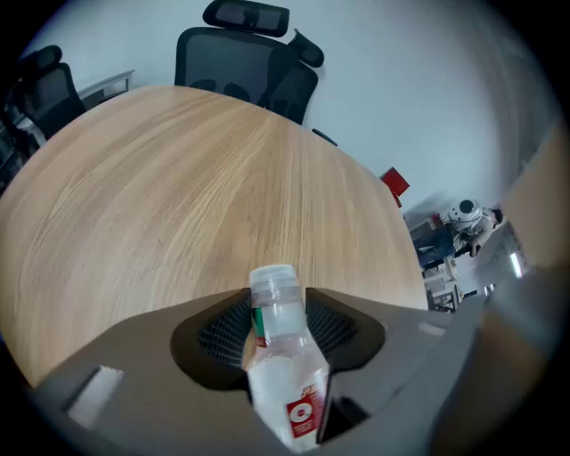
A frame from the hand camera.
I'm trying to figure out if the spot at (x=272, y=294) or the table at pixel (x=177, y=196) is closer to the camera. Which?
spot at (x=272, y=294)
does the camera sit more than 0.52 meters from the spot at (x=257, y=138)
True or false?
false
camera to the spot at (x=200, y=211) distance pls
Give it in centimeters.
13.0
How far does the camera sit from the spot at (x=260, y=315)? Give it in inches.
3.4
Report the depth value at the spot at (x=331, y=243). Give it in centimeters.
18.6
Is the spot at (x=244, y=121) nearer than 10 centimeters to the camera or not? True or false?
false
